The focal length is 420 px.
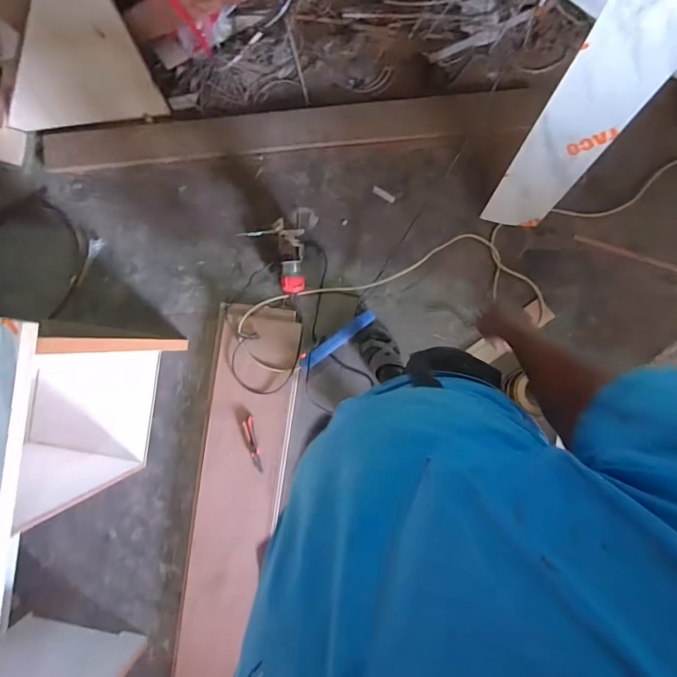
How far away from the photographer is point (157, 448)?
1.566m

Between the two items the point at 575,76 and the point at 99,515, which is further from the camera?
the point at 99,515

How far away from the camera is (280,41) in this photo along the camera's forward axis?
148.6 centimetres

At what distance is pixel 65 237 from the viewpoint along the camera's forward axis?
5.365 feet

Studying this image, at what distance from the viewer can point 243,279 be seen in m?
1.481

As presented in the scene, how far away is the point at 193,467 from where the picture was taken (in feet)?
4.976

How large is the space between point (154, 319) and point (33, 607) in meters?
1.189

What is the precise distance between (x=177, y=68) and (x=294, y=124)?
467mm

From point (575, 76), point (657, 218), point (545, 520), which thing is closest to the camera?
point (545, 520)

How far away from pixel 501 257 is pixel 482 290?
0.151m

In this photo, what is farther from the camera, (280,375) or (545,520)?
(280,375)

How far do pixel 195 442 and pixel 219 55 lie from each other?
1366 mm

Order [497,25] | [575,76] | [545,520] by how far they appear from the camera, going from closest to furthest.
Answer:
[545,520]
[575,76]
[497,25]

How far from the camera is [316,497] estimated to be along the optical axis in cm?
37.1

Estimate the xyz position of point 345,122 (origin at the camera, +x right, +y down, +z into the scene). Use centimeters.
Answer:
(2.5, -78.7, 151.3)

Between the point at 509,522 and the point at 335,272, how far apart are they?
4.266 ft

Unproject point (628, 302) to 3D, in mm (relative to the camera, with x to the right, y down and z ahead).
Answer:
(960, -119, 1377)

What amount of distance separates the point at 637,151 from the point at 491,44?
0.635m

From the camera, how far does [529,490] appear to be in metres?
0.230

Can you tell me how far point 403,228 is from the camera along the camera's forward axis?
1.404 m

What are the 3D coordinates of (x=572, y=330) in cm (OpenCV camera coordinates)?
(80.5, -2.8, 143.4)

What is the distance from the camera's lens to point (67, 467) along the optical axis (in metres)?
1.310

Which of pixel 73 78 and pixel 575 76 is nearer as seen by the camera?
pixel 575 76
